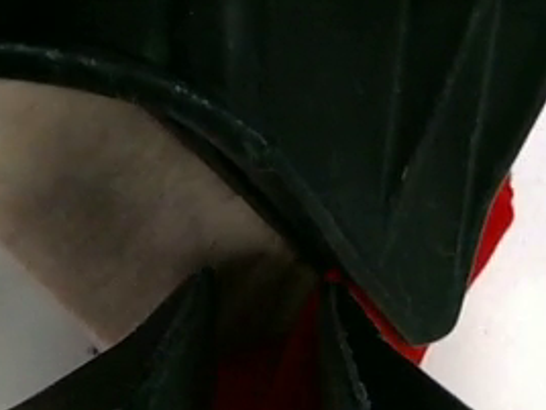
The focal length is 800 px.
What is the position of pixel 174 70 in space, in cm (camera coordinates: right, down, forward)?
(-1.1, -1.6, 9.4)

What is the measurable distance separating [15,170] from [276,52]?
0.08 metres

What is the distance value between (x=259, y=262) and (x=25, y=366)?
52mm

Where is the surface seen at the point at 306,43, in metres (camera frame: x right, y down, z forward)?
(0.004, -0.021, 0.104)

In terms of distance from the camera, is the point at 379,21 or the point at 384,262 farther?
the point at 384,262

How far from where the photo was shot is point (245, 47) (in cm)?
9.9

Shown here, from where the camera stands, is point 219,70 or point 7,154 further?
point 7,154

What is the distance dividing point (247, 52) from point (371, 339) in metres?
0.04

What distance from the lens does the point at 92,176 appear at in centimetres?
16.1

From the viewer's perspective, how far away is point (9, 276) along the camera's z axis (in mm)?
156

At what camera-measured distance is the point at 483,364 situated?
0.647 ft

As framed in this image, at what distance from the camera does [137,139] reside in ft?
0.54

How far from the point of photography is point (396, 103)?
0.387ft

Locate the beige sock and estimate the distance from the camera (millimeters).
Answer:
[35,168], 158 millimeters

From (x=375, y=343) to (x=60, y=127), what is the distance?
0.275 feet

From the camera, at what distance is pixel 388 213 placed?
0.13 meters

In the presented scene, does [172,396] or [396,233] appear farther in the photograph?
[396,233]

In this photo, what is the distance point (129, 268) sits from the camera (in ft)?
0.53
